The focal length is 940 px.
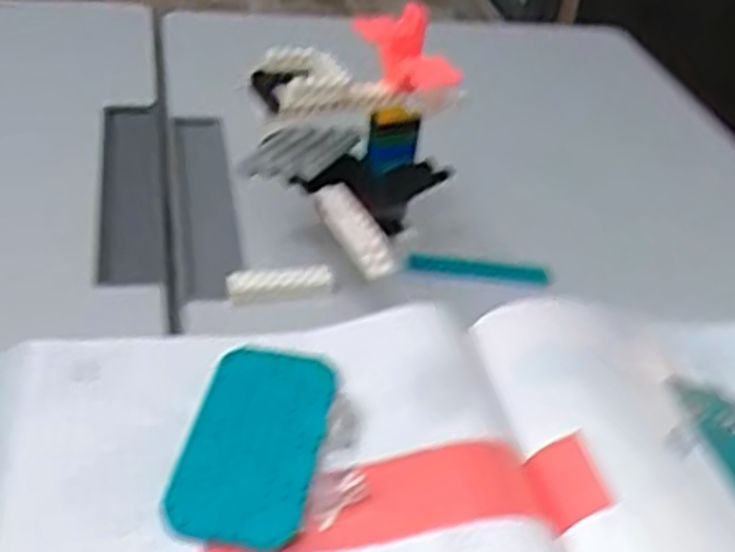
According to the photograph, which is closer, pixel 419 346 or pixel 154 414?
pixel 154 414

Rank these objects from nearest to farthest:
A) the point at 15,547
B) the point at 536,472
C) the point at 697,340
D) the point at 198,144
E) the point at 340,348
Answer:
1. the point at 15,547
2. the point at 536,472
3. the point at 340,348
4. the point at 697,340
5. the point at 198,144

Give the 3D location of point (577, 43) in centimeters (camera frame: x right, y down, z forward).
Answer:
(21.3, -23.5, 95.6)

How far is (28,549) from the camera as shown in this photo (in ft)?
1.31

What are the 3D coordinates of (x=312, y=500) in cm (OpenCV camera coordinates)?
(-2.5, 10.2, 42.2)

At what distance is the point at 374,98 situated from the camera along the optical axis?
1.879 ft

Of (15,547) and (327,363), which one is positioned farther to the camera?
(327,363)

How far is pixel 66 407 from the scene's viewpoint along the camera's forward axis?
46.6 centimetres

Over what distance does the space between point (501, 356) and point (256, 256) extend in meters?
0.19

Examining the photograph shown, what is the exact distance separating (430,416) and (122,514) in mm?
164

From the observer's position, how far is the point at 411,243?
63.5 centimetres

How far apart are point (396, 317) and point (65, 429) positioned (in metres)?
0.18

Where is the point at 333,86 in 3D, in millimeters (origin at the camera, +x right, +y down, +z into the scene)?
(-19, -109, 542)

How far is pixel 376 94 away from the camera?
1.872 feet

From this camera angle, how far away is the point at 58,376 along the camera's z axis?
0.48m

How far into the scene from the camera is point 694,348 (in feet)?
1.81

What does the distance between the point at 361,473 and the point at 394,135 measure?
24.1 centimetres

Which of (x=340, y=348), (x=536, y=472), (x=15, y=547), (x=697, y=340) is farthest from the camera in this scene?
(x=697, y=340)

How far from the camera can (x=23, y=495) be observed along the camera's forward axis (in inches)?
16.74

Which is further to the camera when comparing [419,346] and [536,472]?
[419,346]

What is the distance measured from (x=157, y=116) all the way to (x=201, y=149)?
0.04 meters

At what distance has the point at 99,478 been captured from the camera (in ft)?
1.41

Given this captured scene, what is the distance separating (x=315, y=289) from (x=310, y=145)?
90mm
